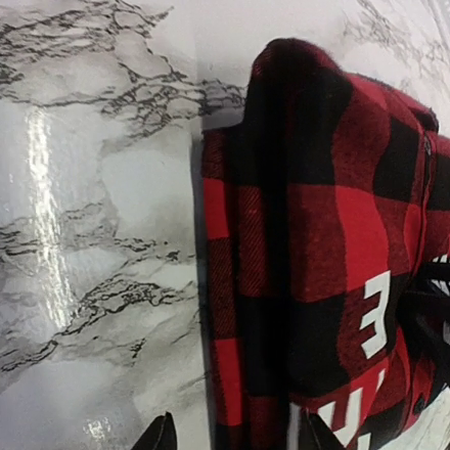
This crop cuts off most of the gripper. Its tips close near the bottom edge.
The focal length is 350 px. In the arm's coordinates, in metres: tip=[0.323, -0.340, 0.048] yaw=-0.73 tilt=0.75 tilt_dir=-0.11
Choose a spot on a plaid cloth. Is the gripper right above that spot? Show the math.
Plaid cloth: at (335, 189)
Spot straight below the gripper: (174, 389)
Offset right in the picture ≈ 0.045 m
Offset up in the picture ≈ 0.075 m
Picture right, in the arm's axes = (cos(yaw), sin(yaw)) = (cos(-0.73), sin(-0.73)) = (0.745, -0.667)
Picture up, in the arm's axes = (-sin(yaw), cos(yaw)) = (0.667, 0.745)
Move = offset right · picture right + offset up · picture up = 0.045 · (0.745, -0.667) + 0.075 · (0.667, 0.745) = (0.084, 0.026) m
Target = tip + move = (0.323, -0.340) + (0.084, 0.026) = (0.407, -0.314) m
Length of the move = √(0.084² + 0.026²) = 0.088 m
Lined up (within 0.02 m)? 0.088 ≥ 0.02, so no
